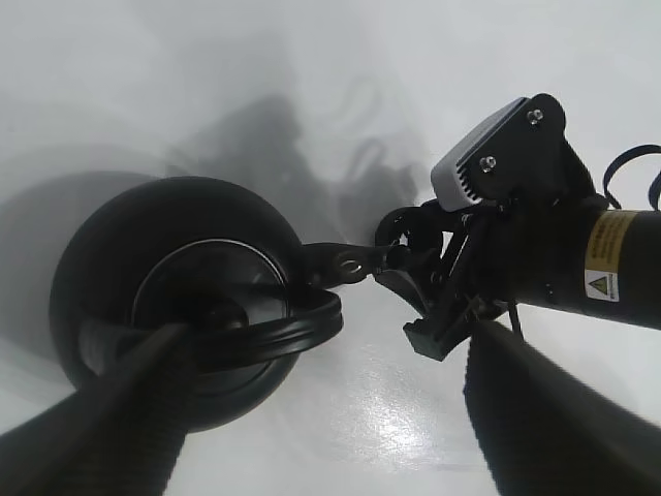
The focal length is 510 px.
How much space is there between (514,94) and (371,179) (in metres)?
0.156

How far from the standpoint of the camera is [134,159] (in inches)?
11.83

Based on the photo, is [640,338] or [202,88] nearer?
[202,88]

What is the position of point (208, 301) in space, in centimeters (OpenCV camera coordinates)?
(-5.5, 3.4, 23.1)

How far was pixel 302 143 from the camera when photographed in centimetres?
34.7

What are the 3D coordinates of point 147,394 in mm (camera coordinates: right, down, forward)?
(-32, 30, 92)

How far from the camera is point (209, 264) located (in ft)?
0.766

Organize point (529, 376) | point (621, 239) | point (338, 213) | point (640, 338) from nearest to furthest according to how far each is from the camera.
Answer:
point (529, 376)
point (621, 239)
point (338, 213)
point (640, 338)

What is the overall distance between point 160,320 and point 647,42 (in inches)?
20.74

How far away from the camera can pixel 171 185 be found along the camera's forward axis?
24.3cm

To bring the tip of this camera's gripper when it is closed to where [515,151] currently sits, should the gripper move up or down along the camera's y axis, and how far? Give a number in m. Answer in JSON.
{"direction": "up", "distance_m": 0.066}

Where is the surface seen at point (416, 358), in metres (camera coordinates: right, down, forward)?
(0.067, 0.101, 0.388)

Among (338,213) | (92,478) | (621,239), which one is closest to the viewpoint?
(92,478)

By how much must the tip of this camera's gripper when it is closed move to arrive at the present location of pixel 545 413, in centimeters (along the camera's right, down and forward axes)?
(3.6, -0.1, -3.7)

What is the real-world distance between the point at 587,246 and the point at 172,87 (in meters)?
0.242

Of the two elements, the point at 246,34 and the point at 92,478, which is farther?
the point at 246,34

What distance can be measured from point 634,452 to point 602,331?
0.459m

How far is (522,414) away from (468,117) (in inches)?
13.64

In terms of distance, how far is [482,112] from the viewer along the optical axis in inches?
16.30

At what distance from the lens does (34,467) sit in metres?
0.064

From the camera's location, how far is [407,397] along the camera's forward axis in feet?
1.265

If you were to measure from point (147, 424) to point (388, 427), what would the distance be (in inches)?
12.53

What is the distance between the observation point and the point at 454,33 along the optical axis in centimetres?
40.5

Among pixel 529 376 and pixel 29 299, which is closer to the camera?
pixel 529 376

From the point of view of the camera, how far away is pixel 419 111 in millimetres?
389

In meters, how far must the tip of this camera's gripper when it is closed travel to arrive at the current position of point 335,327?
0.079

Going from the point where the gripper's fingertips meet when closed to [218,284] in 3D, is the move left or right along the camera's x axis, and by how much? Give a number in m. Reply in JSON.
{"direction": "left", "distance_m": 0.051}
